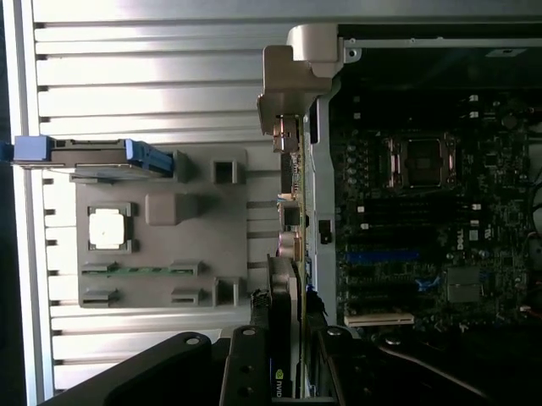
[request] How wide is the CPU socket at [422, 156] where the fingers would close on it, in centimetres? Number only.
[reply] 8.5
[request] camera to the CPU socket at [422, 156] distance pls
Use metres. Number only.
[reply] 0.420
